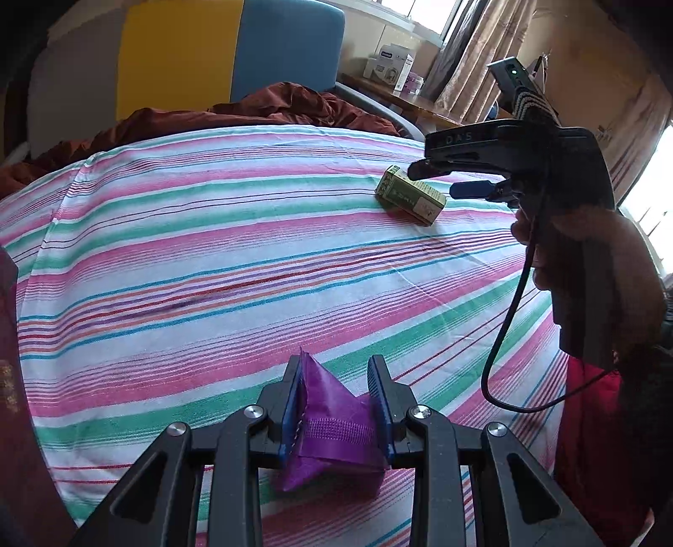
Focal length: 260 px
The camera's distance to the surface at column 350, row 417 comes out to 9 cm.
From where the picture was taken, the surface at column 442, row 264 is about 22 cm away.
A straight line from the surface at column 350, row 417 to the surface at column 422, row 235 would be 20 cm long.
The surface at column 200, row 449 has a depth from the camera of 6 cm.
Seen from the camera, the surface at column 342, row 462 lies at a depth of 8 cm.
The segment joining the surface at column 345, row 317 and the surface at column 342, row 462 has a length of 9 cm.
The z-distance from the camera to the surface at column 176, row 307 is 13 cm.
Looking at the surface at column 422, row 235 and the surface at column 345, row 317, the one further back is the surface at column 422, row 235.
